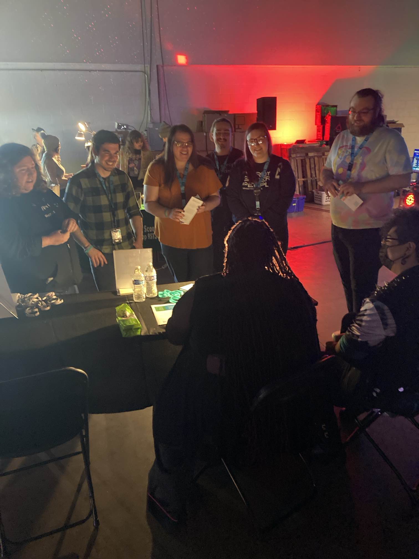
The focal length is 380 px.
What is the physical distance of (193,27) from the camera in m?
5.53

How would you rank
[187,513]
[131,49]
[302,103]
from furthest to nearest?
[302,103] > [131,49] > [187,513]

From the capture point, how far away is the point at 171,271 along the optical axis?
8.91 feet

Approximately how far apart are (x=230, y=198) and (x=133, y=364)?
1667 millimetres

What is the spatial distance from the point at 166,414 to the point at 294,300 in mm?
642

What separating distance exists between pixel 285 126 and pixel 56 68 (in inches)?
180

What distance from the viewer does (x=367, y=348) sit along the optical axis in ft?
4.58

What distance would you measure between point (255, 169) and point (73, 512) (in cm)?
239

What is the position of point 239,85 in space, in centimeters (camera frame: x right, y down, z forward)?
(60, -385, 748)

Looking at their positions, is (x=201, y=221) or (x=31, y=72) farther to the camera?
(x=31, y=72)

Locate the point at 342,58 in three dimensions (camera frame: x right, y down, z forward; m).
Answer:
(2.60, -4.31, 7.32)

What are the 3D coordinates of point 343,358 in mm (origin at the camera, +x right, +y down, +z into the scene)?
(530, 313, 1488)

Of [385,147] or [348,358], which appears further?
[385,147]

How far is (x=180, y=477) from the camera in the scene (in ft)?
4.80

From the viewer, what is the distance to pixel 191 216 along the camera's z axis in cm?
246

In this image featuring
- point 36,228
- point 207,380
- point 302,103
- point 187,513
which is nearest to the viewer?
point 207,380

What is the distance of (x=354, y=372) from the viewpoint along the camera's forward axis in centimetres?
155

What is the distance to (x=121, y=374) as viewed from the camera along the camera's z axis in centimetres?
173

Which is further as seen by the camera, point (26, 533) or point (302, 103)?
point (302, 103)

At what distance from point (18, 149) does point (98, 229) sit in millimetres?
666

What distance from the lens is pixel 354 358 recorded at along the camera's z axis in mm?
1445

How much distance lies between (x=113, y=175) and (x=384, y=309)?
1902mm

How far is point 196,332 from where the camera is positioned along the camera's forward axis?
1231 millimetres
